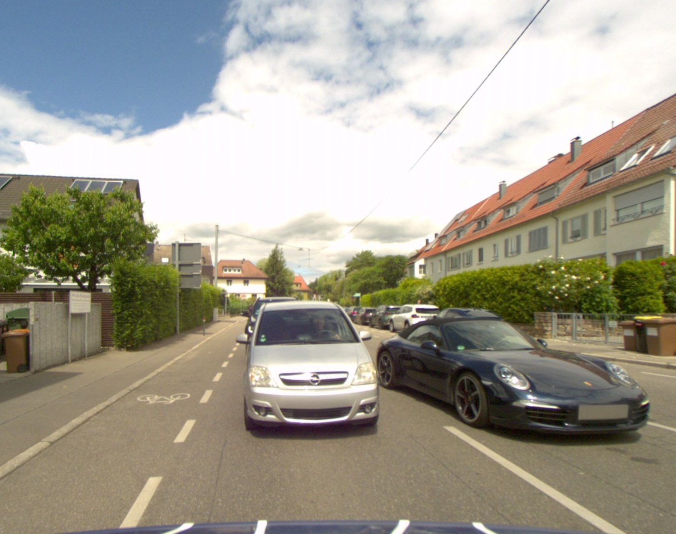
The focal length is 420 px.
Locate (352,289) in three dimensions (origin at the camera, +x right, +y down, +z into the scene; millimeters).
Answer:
(1194, 3299, 59385)

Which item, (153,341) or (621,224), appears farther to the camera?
(621,224)

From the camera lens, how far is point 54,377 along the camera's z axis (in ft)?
27.5

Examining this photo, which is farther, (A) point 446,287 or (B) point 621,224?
(A) point 446,287

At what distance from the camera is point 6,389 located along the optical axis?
7.04 metres

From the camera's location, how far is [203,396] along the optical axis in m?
7.28

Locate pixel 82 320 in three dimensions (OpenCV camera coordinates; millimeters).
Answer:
(-7342, 1483, 10772)

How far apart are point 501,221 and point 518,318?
21.9 m

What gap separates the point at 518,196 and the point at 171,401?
4164 cm

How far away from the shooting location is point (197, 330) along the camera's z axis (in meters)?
24.1

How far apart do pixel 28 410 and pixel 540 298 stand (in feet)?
63.2

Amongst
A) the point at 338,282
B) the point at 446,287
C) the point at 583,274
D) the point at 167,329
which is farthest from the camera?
the point at 338,282

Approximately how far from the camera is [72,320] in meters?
10.3

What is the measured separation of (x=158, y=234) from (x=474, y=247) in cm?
3484

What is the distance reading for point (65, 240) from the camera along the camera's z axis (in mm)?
12537

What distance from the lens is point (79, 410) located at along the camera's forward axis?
19.6 feet

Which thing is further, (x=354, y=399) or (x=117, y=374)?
(x=117, y=374)

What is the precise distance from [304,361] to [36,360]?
24.2 ft

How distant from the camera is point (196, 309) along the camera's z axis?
78.6 feet

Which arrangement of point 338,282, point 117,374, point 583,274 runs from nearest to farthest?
1. point 117,374
2. point 583,274
3. point 338,282

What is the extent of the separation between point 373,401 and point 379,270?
50718 millimetres

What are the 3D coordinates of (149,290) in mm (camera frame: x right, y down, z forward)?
(-6569, 787, 13489)

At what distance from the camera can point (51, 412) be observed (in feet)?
18.8
